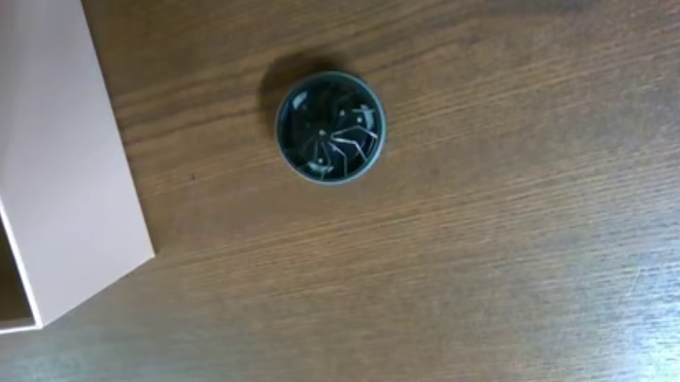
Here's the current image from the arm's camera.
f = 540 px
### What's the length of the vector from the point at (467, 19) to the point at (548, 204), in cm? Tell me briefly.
Going straight from the point at (467, 19) to the point at (548, 204) covers 9.7 cm.

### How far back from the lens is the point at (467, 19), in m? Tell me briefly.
The distance from the camera to the point at (467, 19) is 0.263 m.

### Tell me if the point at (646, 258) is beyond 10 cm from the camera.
Yes

